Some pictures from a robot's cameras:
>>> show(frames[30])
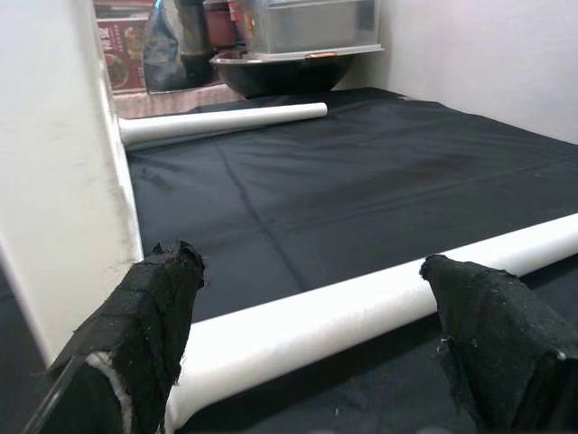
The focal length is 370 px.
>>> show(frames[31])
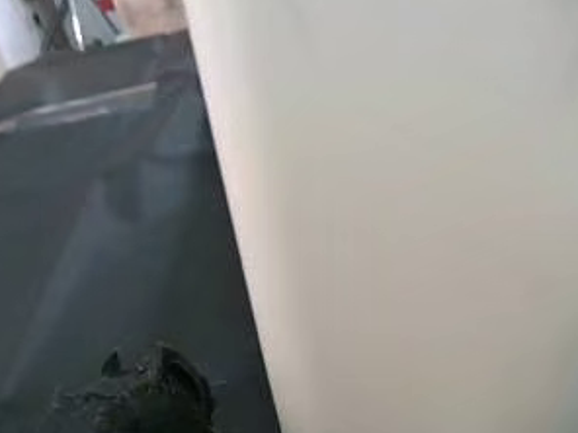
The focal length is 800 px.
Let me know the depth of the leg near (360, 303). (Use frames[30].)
0.184 m.
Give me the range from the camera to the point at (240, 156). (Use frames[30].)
0.472 m.
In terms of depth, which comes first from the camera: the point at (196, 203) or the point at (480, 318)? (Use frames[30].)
The point at (480, 318).
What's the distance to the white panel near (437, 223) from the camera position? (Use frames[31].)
0.072 m.
